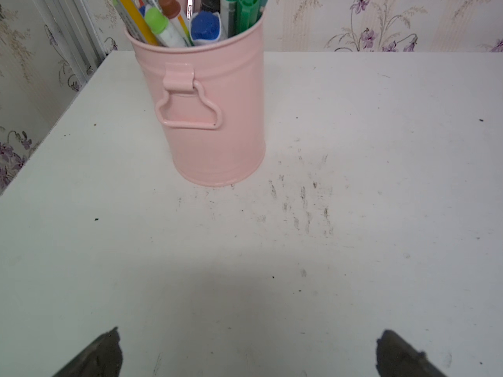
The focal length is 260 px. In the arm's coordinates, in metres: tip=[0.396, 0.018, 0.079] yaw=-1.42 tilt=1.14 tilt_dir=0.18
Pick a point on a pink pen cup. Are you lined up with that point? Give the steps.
Pink pen cup: at (214, 108)
Spot straight below the gripper: (256, 372)
Error right in the picture: about -0.022 m
Error up in the picture: about 0.130 m
Picture right, in the arm's axes = (cos(yaw), sin(yaw)) = (cos(-1.42), sin(-1.42)) = (0.150, -0.989)
Picture up, in the arm's axes = (-sin(yaw), cos(yaw)) = (0.989, 0.150)
Move = error right * picture right + error up * picture up = -0.022 * (0.150, -0.989) + 0.130 * (0.989, 0.150) = (0.125, 0.041) m
Target = tip + move = (0.396, 0.018) + (0.125, 0.041) = (0.521, 0.059) m
Distance to move = sqrt(0.125^2 + 0.041^2) = 0.132 m
Lined up (within 0.02 m)? 0.132 >= 0.02, so no
